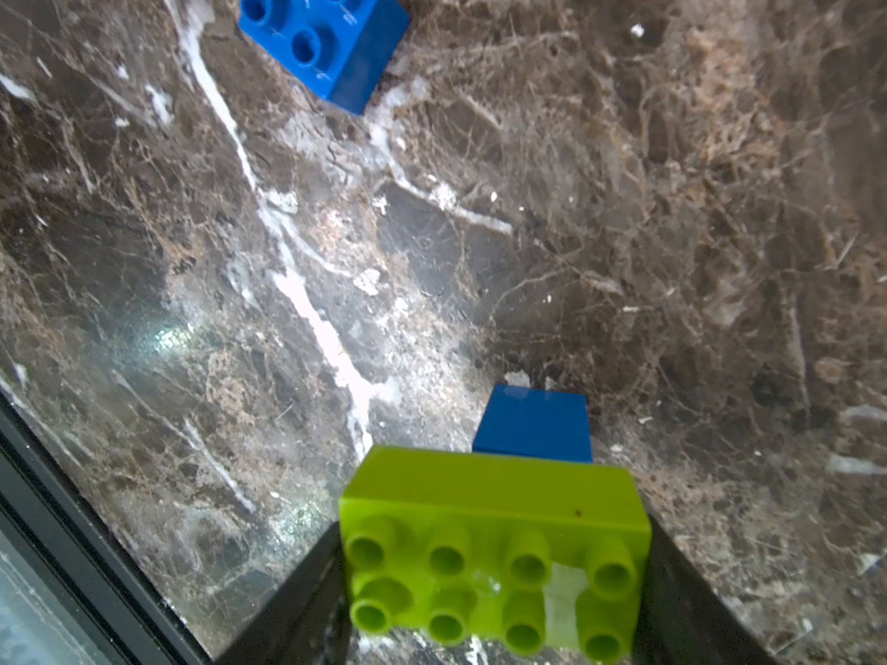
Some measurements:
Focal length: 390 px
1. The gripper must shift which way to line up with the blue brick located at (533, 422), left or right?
right
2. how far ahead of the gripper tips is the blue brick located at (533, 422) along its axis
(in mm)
29 millimetres
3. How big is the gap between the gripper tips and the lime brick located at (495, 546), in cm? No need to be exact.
2 centimetres
